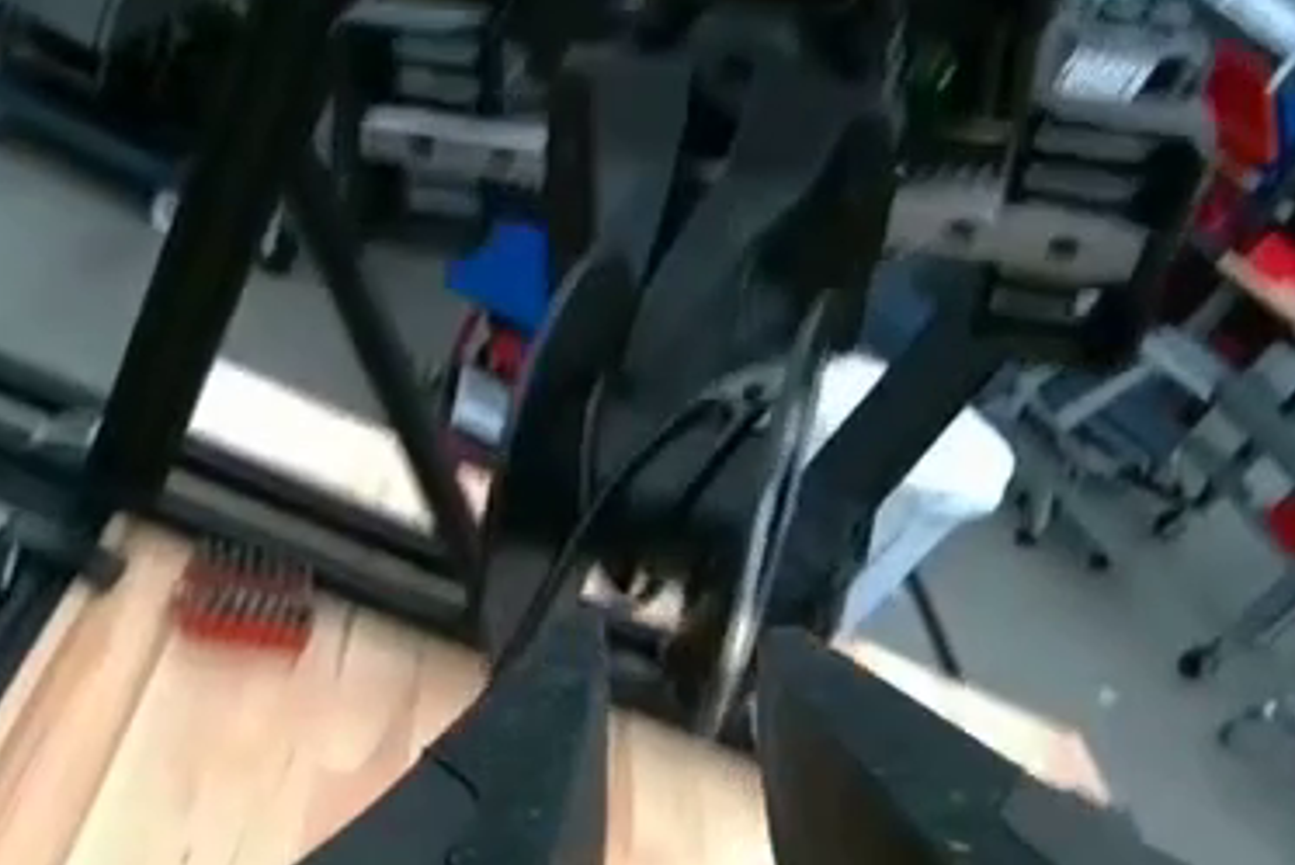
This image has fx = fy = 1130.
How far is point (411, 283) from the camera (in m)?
2.705
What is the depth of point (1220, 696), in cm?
332.3
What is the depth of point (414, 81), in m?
0.254
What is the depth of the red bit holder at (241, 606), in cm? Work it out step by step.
Physical span ~ 6.8 cm
Opposite edges: (177, 588), (311, 603)
Span in pixels = sqrt((311 - 177)**2 + (603 - 588)**2) = 135 px
Distance = focal length * physical span / span in pixels = 1130 * 6.8 / 135 = 56.9 cm
